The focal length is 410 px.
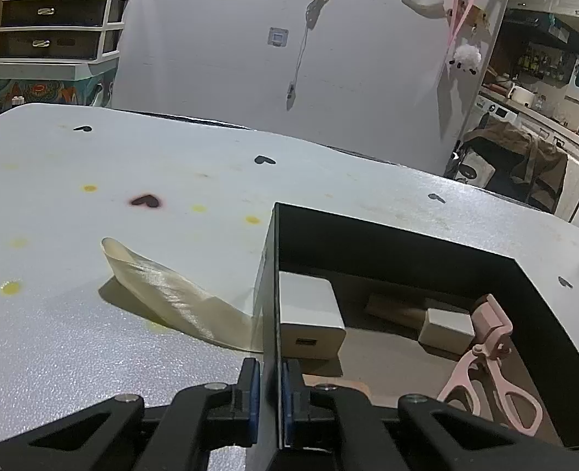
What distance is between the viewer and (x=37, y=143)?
1.401ft

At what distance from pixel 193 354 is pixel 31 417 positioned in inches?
3.99

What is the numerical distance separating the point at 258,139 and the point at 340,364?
0.418 m

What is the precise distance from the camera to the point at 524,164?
1219mm

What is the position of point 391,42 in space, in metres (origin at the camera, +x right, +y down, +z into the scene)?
(0.316, -0.598, 1.133)

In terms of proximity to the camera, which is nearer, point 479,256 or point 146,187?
point 479,256

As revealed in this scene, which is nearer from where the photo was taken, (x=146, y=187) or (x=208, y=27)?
(x=146, y=187)

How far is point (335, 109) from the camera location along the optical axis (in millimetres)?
1239

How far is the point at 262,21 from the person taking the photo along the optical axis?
109.7 cm

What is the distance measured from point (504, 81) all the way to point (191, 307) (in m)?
3.423

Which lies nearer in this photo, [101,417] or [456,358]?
[101,417]

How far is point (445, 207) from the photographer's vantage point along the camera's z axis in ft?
1.823

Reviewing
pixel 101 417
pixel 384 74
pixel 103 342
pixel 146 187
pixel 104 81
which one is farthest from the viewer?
pixel 384 74

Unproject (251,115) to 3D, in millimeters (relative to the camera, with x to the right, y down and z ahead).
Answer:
(-116, -377, 1235)

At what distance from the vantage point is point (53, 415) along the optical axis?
0.536 ft

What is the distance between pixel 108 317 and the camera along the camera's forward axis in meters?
0.233

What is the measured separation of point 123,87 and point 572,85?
304.7cm

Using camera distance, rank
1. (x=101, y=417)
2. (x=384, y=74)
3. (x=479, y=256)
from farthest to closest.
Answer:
(x=384, y=74), (x=479, y=256), (x=101, y=417)

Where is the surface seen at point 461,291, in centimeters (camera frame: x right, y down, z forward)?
(13.8, 4.2, 30.5)

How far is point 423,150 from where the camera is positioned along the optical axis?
4.291 ft

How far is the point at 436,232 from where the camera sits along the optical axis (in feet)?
1.545

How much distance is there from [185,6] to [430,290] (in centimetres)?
112.8

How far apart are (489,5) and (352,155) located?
92.7 centimetres
